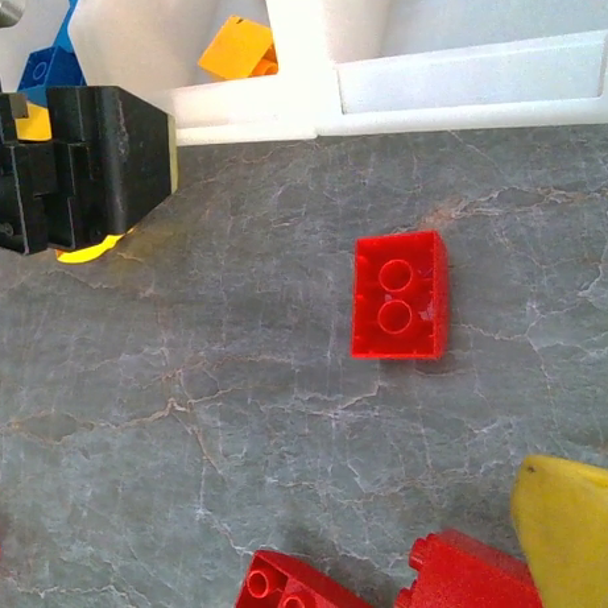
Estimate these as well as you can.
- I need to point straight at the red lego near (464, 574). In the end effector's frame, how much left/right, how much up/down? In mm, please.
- It's 61 mm right and 66 mm down.
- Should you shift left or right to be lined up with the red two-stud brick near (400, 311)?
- It's right for the red two-stud brick near (400, 311).
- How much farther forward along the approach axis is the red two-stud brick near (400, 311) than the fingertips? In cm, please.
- Roughly 10.0 cm.
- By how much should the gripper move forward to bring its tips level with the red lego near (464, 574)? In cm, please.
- Around 2.7 cm forward.
